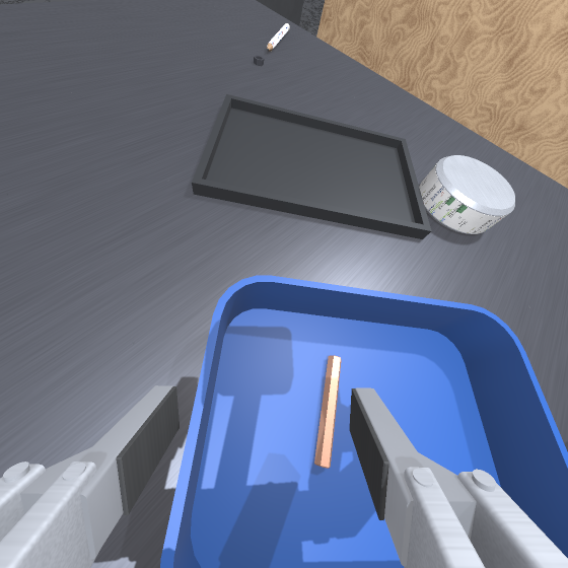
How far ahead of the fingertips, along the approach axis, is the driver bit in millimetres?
Looks like 29 mm.

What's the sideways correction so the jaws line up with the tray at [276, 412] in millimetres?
For the tray at [276, 412]: 4 mm to the right.

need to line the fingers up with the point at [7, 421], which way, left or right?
Looks like left.

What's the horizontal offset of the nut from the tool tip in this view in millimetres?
Roughly 31 mm to the left.

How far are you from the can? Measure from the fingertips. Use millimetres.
About 254 mm.

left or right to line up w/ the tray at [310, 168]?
Easy: right.

